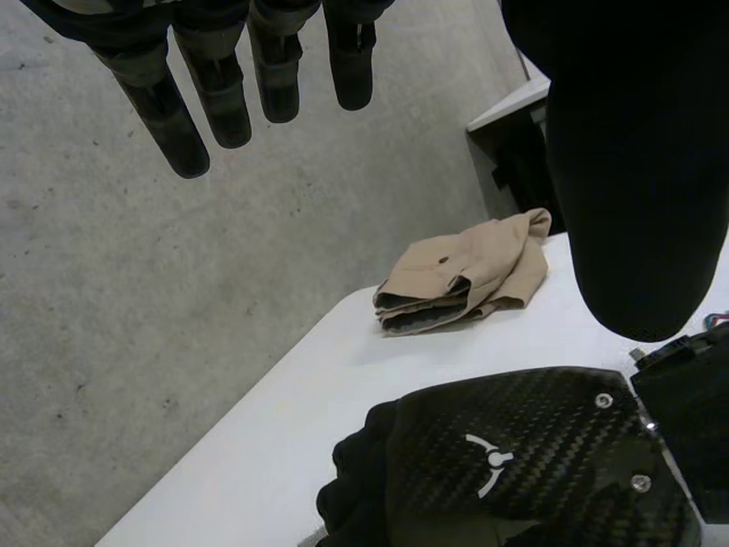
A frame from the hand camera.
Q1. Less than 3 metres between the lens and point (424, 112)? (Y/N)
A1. Y

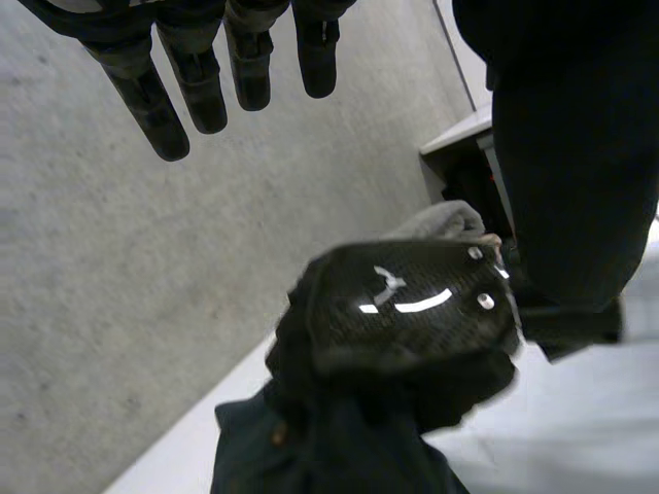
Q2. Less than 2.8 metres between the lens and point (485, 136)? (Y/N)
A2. Y

